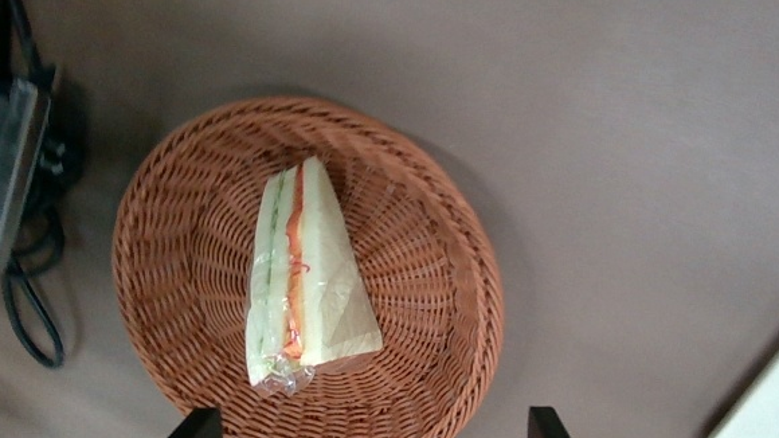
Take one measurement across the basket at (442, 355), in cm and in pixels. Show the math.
True span: about 29.1 cm
Edges: (143, 161), (474, 411)
Span in the image = sqrt((474 - 143)^2 + (411 - 161)^2) = 415 px
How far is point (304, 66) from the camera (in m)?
0.37
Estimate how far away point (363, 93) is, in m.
0.37
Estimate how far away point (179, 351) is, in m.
0.42
